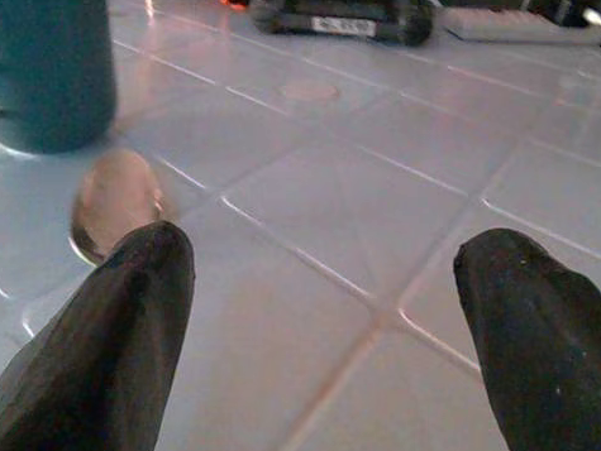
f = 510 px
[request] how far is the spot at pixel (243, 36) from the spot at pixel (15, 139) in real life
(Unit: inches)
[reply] roughly 11.5 in
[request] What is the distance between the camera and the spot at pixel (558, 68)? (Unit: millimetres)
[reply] It's 483 mm away.
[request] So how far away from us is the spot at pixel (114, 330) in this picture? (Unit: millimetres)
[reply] 65 mm.
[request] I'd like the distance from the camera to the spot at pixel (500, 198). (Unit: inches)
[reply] Its depth is about 10.5 in.
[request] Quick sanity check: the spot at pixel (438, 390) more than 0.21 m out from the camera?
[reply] no
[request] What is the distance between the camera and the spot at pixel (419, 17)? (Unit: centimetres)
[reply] Estimated at 48.7 cm.
